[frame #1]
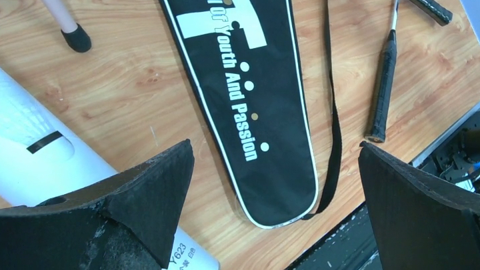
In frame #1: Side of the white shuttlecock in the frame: left.
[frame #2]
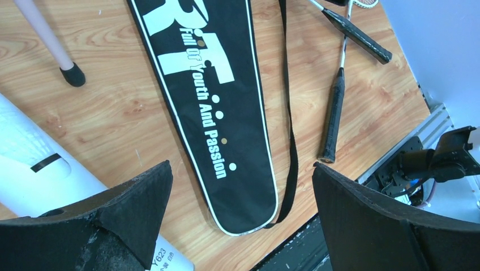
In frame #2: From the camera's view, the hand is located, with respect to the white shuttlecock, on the right.
